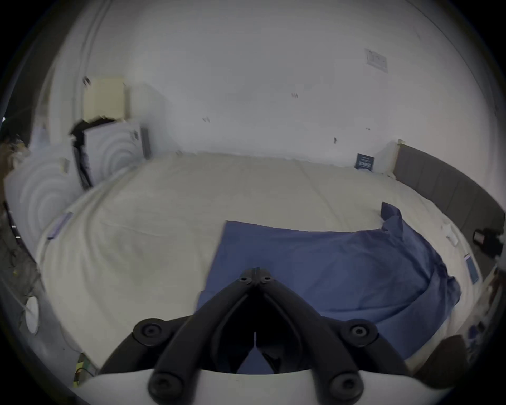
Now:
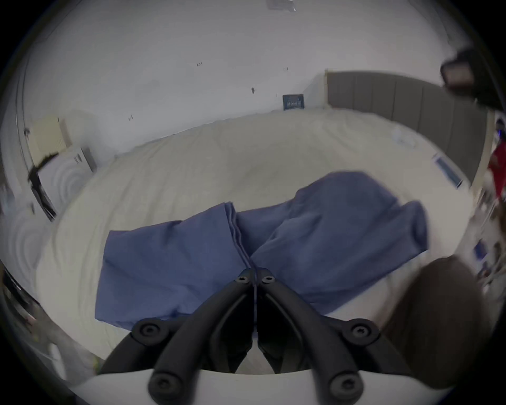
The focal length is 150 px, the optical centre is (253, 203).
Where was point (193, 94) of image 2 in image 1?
[278, 121]
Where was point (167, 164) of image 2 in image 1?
[271, 207]
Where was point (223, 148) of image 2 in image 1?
[332, 215]
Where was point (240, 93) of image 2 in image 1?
[321, 138]
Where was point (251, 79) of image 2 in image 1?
[336, 128]
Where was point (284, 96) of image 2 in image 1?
[358, 155]
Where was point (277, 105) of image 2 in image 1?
[350, 161]
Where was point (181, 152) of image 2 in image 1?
[280, 195]
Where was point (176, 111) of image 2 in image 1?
[255, 130]
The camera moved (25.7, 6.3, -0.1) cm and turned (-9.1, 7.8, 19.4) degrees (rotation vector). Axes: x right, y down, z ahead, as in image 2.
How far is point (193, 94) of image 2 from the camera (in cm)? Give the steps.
Same point in image 1: (278, 121)
Lens distortion: too large to triangulate
Depth: about 83.7 cm
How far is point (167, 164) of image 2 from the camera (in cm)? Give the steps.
Same point in image 1: (271, 207)
Lens distortion: too large to triangulate
Depth: about 42.0 cm
